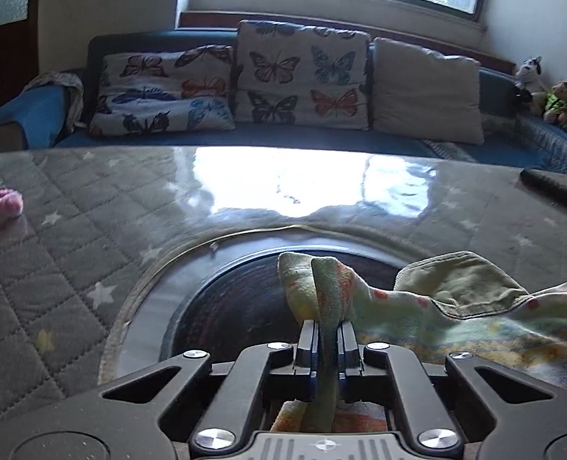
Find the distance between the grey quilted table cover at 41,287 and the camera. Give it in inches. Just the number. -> 10.4
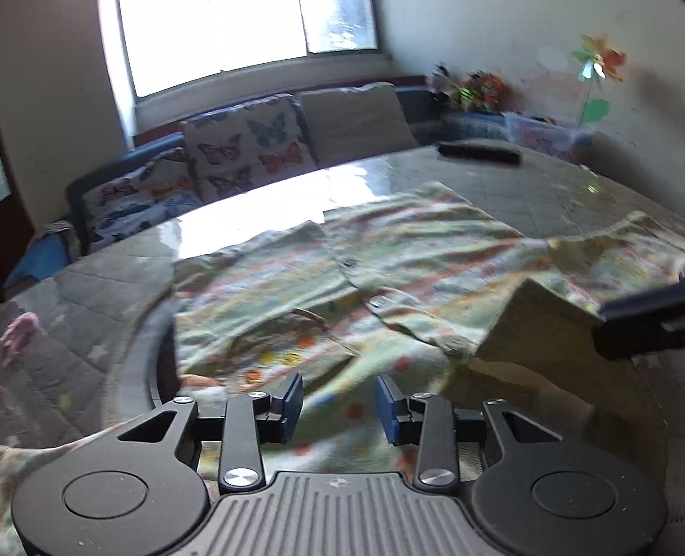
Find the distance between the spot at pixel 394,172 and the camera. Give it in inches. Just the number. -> 20.1
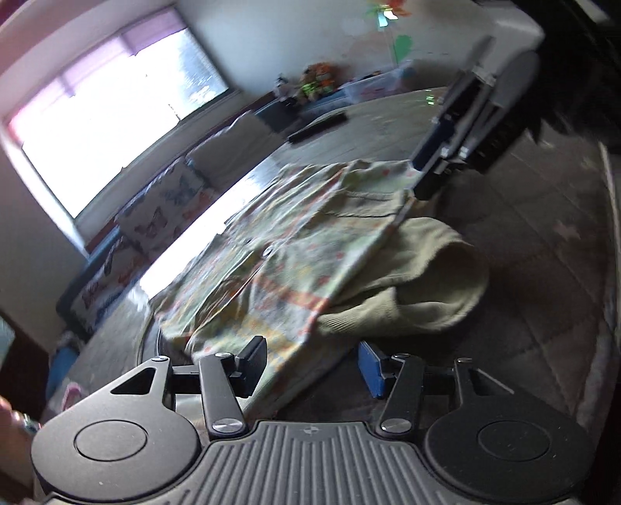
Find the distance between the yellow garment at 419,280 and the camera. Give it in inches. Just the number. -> 6.5
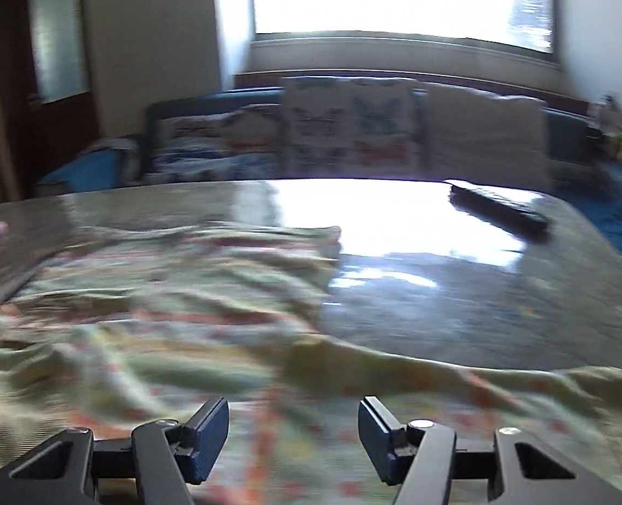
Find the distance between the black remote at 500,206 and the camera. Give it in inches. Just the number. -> 18.8
